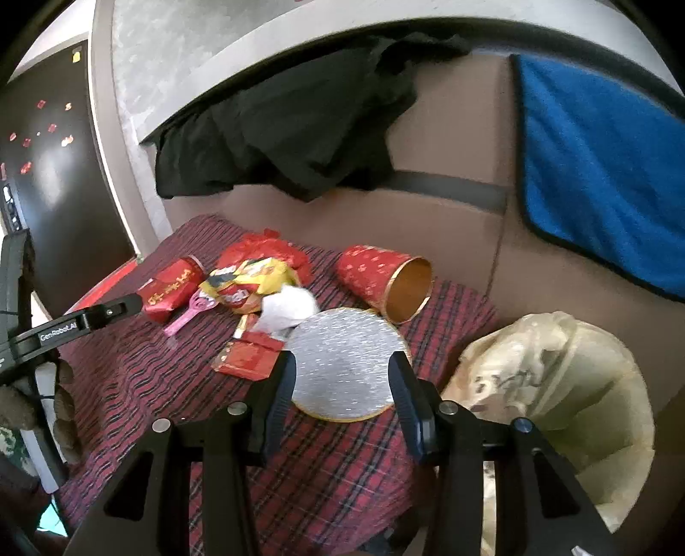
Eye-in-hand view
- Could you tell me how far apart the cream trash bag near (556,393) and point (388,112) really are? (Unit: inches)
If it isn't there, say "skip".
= 13.3
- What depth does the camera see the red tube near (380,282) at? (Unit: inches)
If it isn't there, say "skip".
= 8.9
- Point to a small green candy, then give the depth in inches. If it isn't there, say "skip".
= skip
